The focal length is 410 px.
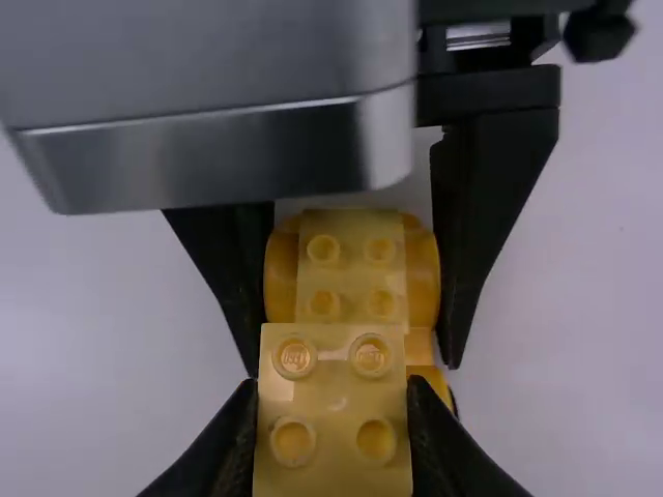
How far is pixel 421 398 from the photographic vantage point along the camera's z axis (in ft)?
0.262

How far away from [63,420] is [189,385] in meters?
0.046

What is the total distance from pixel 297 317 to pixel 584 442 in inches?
4.27

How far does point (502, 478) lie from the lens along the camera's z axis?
0.055 metres

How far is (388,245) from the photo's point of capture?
0.346 ft

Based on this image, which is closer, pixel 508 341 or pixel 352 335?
pixel 352 335

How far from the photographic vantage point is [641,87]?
189mm

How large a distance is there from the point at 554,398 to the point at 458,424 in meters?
0.091

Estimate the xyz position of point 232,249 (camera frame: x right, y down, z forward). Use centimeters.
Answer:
(-2.7, -0.1, 11.0)

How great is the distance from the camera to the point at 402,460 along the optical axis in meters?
0.081

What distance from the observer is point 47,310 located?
0.526ft

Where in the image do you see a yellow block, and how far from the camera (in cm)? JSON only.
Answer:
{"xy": [332, 402], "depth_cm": 8.4}

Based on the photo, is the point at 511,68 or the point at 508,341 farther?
the point at 508,341

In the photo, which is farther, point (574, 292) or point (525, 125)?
point (574, 292)

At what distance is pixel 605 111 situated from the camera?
18.5 centimetres

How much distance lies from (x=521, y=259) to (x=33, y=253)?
0.660 feet

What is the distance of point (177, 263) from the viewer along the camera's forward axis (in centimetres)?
16.5

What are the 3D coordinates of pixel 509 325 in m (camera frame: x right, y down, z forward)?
(0.065, 0.027, 0.149)
